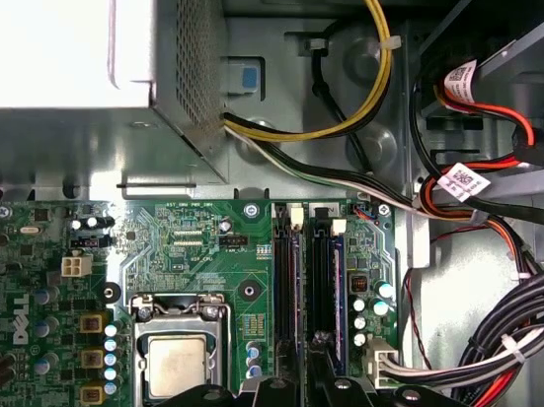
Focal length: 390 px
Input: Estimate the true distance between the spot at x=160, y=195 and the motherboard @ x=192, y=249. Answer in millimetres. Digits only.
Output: 35
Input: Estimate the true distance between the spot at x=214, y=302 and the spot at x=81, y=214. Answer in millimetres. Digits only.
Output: 86
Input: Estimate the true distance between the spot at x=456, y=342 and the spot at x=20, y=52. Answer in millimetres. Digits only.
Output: 249
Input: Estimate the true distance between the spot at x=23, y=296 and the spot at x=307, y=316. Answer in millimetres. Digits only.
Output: 152
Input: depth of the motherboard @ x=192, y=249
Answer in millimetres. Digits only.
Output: 213
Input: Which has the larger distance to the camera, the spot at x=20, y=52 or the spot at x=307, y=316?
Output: spot at x=307, y=316
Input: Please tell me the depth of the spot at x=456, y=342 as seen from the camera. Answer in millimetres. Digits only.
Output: 230
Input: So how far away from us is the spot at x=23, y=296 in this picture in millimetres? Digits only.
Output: 209
